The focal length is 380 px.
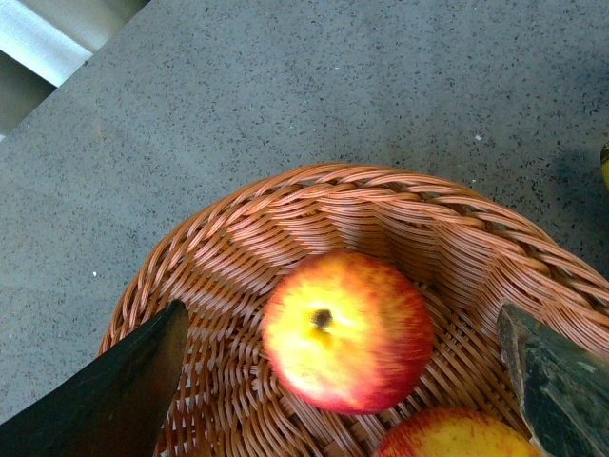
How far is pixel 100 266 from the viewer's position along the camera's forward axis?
0.955ft

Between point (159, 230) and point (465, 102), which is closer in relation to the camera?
point (465, 102)

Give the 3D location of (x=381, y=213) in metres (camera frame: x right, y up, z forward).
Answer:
(0.035, 0.009, 0.172)

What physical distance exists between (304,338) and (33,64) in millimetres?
361

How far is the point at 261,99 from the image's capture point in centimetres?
29.0

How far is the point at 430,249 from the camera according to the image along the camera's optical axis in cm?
17.4

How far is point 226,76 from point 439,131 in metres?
0.175

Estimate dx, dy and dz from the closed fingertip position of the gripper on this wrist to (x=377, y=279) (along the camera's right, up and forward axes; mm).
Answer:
(20, 3, 51)

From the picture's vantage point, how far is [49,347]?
0.931ft

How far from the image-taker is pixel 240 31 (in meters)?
0.318

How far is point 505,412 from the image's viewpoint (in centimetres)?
17.5

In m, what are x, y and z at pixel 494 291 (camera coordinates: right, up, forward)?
(0.082, -0.025, 0.163)

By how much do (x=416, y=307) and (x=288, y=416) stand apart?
104mm

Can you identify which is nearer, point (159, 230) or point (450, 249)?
point (450, 249)

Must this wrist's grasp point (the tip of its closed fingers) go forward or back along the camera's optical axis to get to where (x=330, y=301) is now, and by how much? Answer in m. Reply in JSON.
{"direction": "forward", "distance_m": 0.048}

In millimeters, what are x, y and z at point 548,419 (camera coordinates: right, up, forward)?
(53, -40, 81)

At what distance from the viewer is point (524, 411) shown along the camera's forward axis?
88 mm

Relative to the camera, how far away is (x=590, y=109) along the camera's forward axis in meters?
0.217

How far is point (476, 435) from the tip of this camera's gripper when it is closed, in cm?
7.6

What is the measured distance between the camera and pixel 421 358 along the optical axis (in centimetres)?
14.5

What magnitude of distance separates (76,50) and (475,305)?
1.265ft

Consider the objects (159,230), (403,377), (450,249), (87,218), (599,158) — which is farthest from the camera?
(87,218)

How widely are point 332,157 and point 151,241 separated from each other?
0.147 meters

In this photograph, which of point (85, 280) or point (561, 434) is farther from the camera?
point (85, 280)

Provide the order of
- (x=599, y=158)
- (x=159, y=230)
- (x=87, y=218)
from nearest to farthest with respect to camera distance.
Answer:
(x=599, y=158), (x=159, y=230), (x=87, y=218)

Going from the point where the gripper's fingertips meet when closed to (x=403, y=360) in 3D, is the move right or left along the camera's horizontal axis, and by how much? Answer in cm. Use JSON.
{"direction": "right", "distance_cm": 2.8}

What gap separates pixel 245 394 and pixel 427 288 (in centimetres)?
11.9
